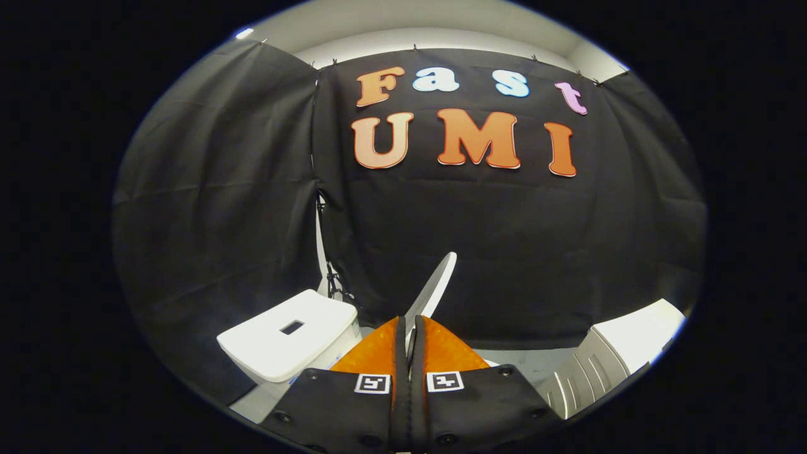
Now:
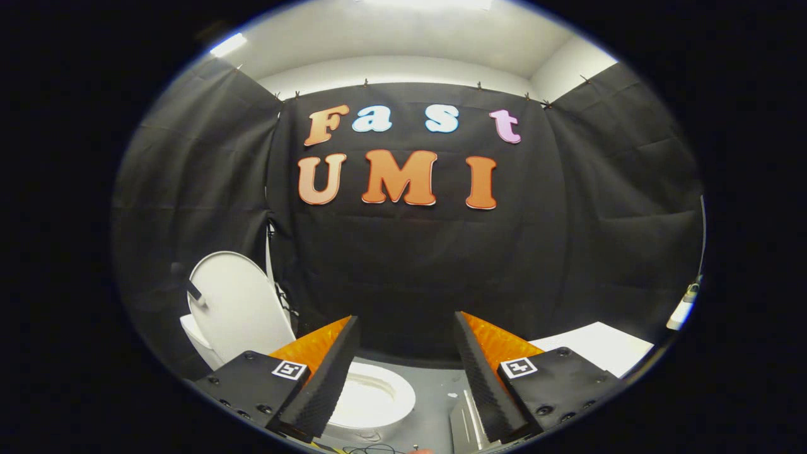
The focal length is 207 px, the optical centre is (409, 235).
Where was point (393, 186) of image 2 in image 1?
[474, 147]
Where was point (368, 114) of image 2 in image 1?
[429, 75]
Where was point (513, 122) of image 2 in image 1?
[577, 95]
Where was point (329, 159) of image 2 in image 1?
[392, 118]
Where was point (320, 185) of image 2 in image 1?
[383, 147]
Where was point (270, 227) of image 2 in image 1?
[319, 199]
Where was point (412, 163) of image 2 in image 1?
[491, 124]
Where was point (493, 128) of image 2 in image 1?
[561, 98]
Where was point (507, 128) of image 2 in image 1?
[573, 99]
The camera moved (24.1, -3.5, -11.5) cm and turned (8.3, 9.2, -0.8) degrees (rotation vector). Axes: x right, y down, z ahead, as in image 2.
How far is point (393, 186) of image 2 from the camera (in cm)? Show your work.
Same point in image 1: (474, 147)
Lens distortion: too large to triangulate
Depth by eye ≈ 105.9 cm
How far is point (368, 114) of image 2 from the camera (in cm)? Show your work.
Same point in image 1: (429, 75)
Lens distortion: too large to triangulate
Depth by eye ≈ 110.1 cm
